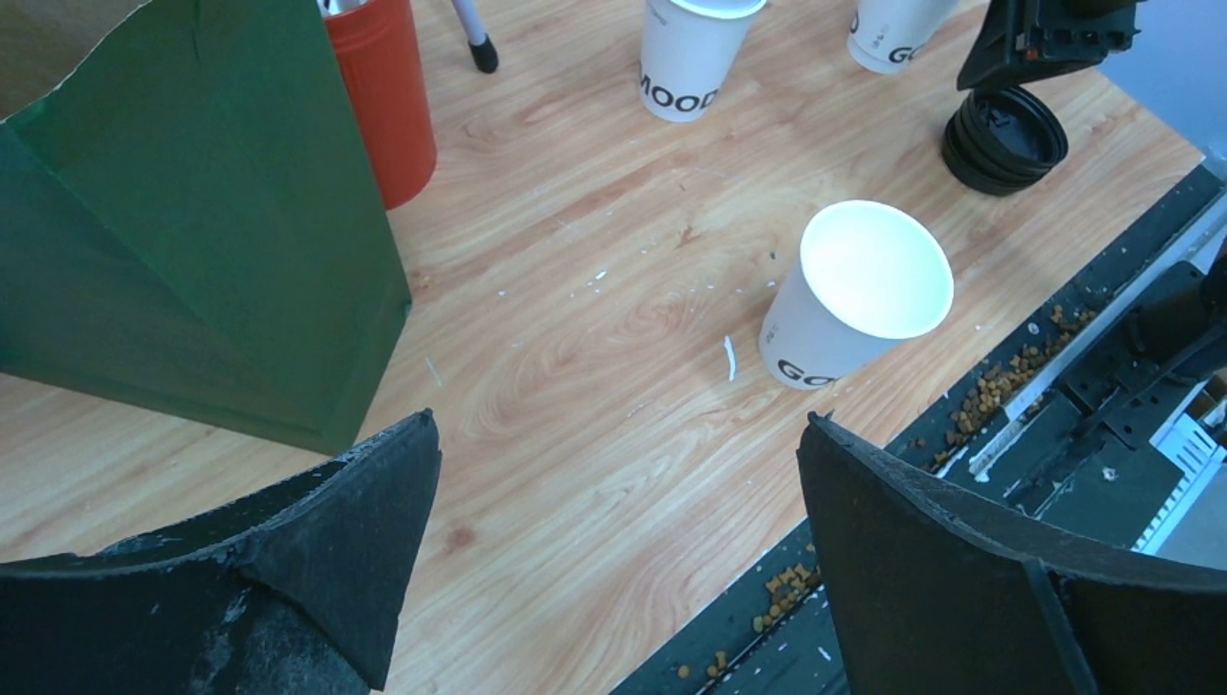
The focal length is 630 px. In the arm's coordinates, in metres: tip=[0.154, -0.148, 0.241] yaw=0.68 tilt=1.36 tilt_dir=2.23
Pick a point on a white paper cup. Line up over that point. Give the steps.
White paper cup: pixel (867, 290)
Where the gripper would land: (565, 565)
Offset right in the picture ≈ 0.155 m
Offset up in the picture ≈ 0.136 m
Picture right, in the arm's axes = (cos(yaw), sin(yaw)) = (cos(0.68), sin(0.68)) = (0.778, 0.629)
Picture up, in the arm's axes = (-sin(yaw), cos(yaw)) = (-0.629, 0.778)
Move = offset right × picture right + offset up × picture up = 0.155 × (0.778, 0.629) + 0.136 × (-0.629, 0.778) = (0.035, 0.203) m
Target = tip + move = (0.154, -0.148) + (0.035, 0.203) = (0.189, 0.055) m
Distance to move = √(0.035² + 0.203²) = 0.206 m
Lined up already (within 0.02 m)? 0.206 ≥ 0.02, so no
